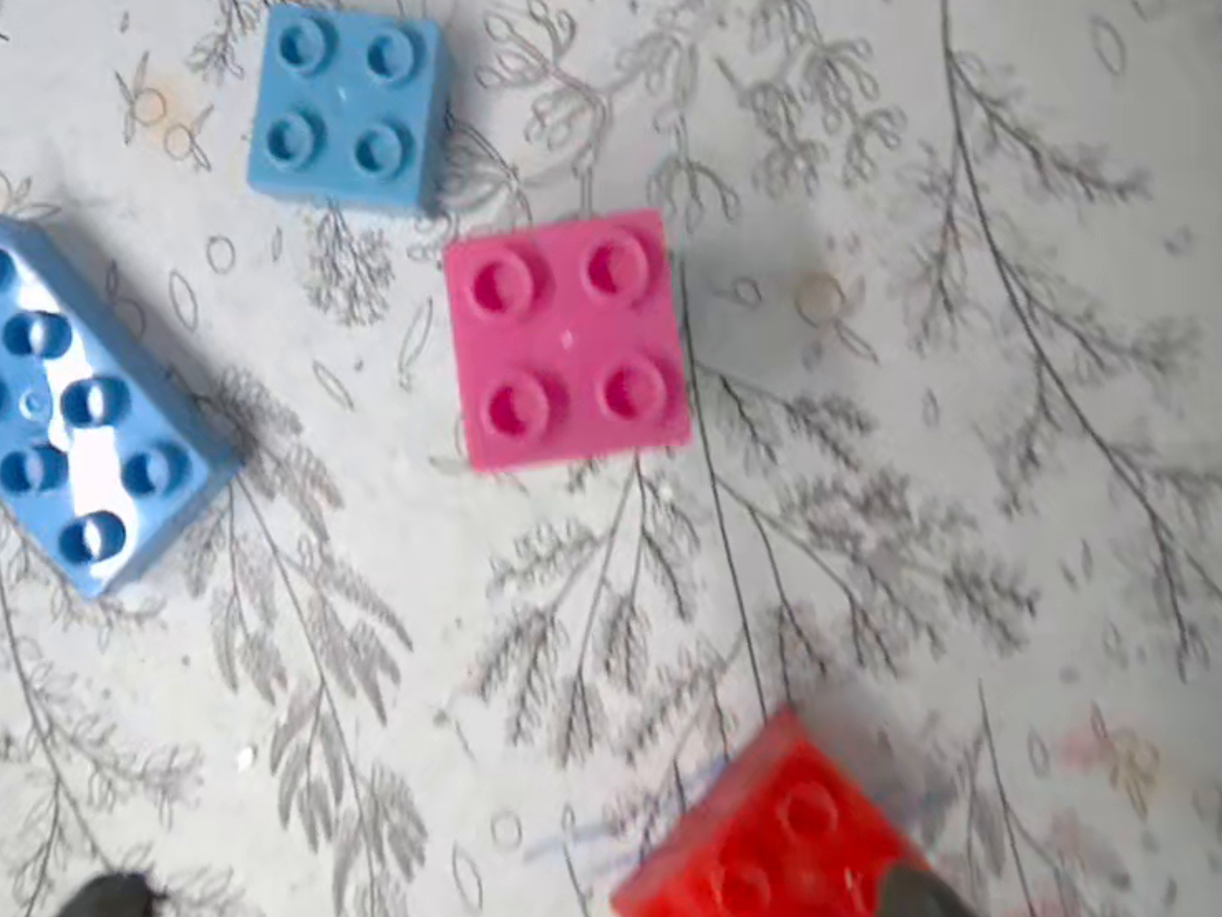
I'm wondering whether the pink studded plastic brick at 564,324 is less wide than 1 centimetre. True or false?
False
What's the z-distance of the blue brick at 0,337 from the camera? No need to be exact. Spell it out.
Twenty centimetres
